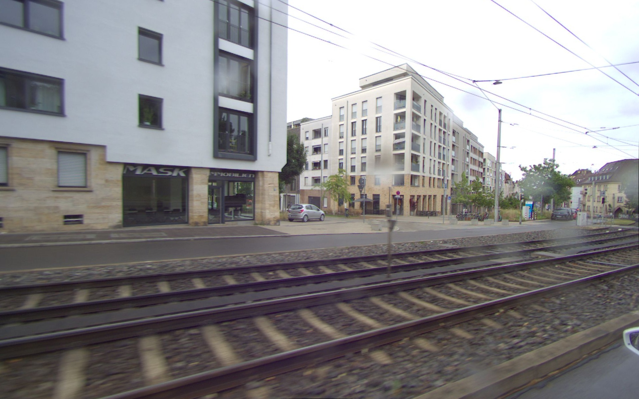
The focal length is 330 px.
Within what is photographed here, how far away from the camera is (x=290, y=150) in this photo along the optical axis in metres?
30.4

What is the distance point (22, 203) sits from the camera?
13.2 metres

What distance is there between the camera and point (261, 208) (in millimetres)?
21001

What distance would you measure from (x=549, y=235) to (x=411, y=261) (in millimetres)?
11947

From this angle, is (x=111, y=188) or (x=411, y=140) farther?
(x=411, y=140)

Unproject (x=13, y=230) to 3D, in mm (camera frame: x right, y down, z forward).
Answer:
(-12180, 1104, 12943)

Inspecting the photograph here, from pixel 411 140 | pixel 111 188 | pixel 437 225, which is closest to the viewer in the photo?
pixel 111 188

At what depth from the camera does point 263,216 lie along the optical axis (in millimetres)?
20943

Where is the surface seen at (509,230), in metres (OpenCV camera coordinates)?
(10.38, 1.51, 18.15)

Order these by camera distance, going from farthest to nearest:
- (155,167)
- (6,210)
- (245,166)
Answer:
(245,166)
(155,167)
(6,210)

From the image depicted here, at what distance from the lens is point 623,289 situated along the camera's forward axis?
552cm

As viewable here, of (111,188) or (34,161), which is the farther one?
(111,188)

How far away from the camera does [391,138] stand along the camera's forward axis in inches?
1920

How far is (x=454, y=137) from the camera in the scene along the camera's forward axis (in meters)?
69.9

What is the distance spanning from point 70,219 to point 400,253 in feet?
47.3

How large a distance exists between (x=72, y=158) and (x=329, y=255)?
41.6ft

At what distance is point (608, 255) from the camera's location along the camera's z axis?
10.2m

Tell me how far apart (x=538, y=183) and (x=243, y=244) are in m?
51.2

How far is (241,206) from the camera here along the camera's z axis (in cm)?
2454

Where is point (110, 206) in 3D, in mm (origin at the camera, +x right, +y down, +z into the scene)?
(-9862, 222, 15318)

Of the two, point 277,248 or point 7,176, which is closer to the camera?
point 277,248

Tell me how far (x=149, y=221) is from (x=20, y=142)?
591cm

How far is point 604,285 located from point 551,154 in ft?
170
